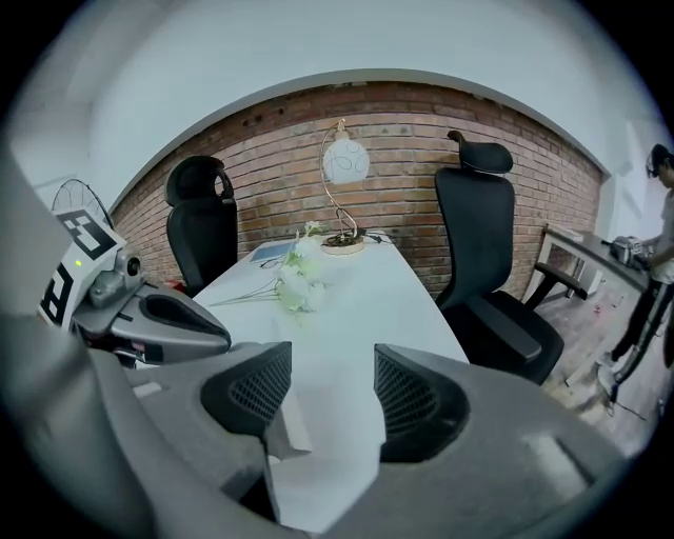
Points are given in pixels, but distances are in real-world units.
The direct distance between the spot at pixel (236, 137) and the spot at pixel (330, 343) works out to 990 millimeters.
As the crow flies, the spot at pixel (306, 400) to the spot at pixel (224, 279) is 461 millimeters.
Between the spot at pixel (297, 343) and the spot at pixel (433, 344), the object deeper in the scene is the spot at pixel (297, 343).
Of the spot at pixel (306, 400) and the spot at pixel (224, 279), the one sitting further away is the spot at pixel (224, 279).
